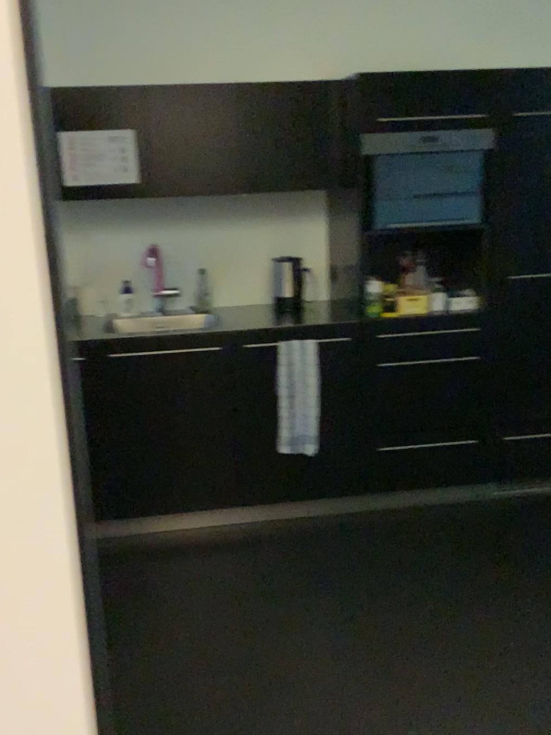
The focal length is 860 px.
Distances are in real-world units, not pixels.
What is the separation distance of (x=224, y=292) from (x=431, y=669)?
2.08 metres

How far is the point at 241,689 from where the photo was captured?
258cm

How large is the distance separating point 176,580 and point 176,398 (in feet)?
2.45

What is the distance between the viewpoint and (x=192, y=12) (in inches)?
150

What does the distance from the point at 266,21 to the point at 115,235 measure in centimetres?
118

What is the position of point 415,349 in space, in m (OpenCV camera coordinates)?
(0.60, -0.08, 3.70)

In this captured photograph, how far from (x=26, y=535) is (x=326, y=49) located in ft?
11.8

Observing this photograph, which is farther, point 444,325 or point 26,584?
point 444,325

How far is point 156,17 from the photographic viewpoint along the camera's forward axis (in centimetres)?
379

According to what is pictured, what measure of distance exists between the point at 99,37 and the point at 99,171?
71 cm

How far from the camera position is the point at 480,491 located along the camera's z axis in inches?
153

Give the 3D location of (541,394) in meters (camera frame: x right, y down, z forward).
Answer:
(1.19, 0.12, 3.83)

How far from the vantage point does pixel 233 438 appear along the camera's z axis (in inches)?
144

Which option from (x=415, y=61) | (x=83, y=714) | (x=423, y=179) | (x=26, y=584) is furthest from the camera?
(x=415, y=61)

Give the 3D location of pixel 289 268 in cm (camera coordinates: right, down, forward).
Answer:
(7, -48, 414)

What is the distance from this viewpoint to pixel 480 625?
290 centimetres

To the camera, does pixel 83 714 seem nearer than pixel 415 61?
Yes

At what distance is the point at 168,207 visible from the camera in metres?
3.93

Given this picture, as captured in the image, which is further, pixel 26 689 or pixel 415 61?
pixel 415 61

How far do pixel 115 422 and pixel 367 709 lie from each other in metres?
1.63

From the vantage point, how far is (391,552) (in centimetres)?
347

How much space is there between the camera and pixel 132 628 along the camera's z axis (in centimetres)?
294

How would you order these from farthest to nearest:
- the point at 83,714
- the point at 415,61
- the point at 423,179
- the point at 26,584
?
the point at 415,61 → the point at 423,179 → the point at 83,714 → the point at 26,584
